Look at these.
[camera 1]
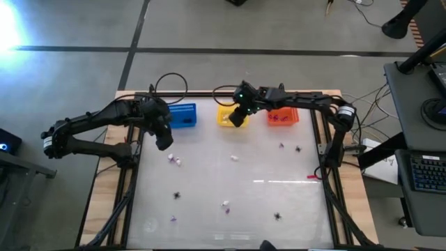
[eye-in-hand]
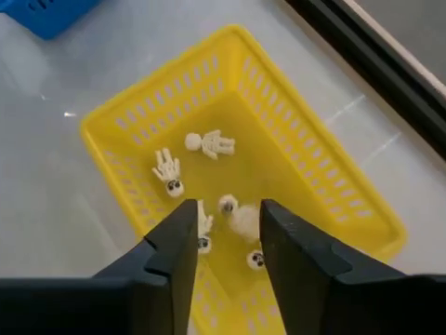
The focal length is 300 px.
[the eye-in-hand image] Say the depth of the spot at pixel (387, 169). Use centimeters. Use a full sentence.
The z-distance from the camera to the spot at pixel (387, 169) is 21.8 centimetres.
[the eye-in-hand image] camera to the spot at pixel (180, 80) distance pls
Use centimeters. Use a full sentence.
As far as I can tell, the spot at pixel (180, 80) is 18.5 centimetres from the camera.
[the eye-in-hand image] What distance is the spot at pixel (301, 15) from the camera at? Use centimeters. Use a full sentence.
Along the camera's viewing axis, the spot at pixel (301, 15) is 24.4 centimetres out.
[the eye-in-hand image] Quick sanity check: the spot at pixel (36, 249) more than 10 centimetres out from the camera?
yes
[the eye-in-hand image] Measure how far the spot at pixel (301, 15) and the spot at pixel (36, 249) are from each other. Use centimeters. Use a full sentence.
Measured in 3D, the distance from the spot at pixel (301, 15) to the spot at pixel (36, 249) is 26.9 centimetres.
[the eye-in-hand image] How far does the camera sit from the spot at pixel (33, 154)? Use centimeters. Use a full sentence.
The spot at pixel (33, 154) is at a depth of 22.3 centimetres.
